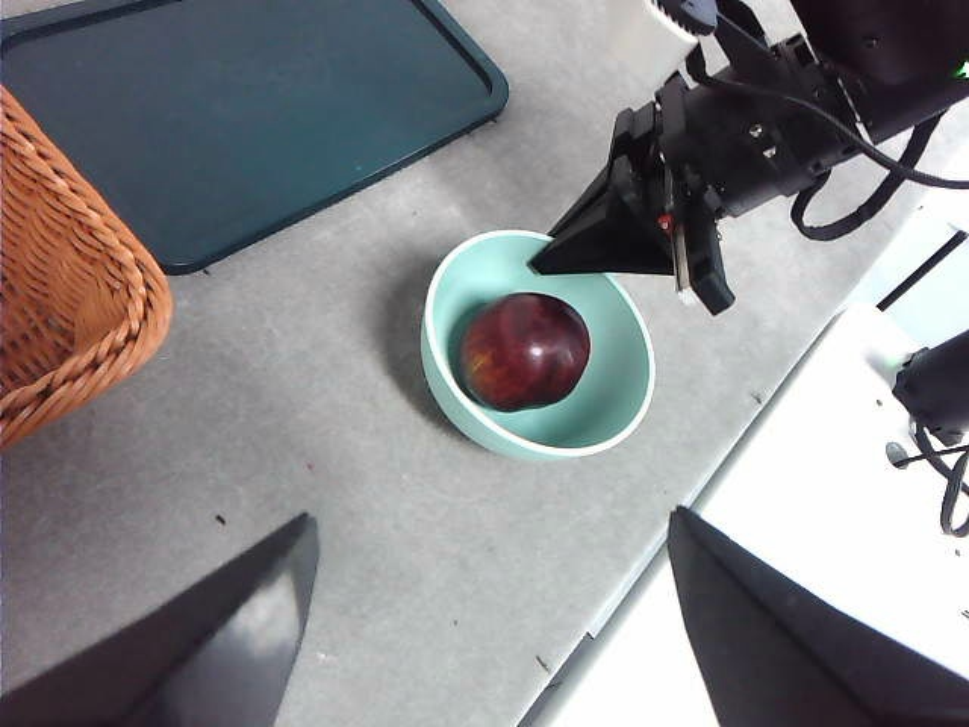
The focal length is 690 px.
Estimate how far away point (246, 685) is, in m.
0.095
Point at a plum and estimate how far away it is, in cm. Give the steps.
Location: (523, 350)
Edge pixels: (459, 351), (589, 351)
Apparent size = 589 - 459 = 130 px
Actual size: about 6.4 cm
Distance = focal length * actual size / apparent size = 690 * 6.4 / 130 = 34.0 cm
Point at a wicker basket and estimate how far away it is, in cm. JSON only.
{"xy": [62, 287], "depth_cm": 28.5}
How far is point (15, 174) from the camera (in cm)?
27.0
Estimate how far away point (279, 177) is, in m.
0.370
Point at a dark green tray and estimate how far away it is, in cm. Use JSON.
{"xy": [227, 106], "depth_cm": 37.7}
